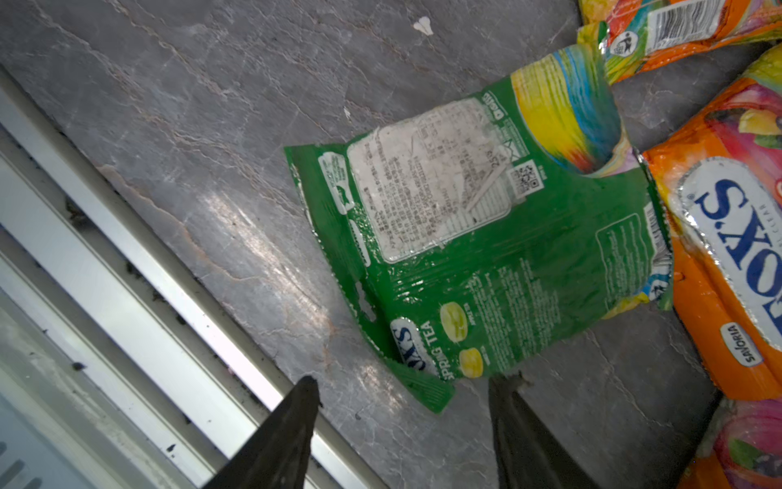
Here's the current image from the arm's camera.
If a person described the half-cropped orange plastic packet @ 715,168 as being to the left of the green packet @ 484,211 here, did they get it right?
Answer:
no
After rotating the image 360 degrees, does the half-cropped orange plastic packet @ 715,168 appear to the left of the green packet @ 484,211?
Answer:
no
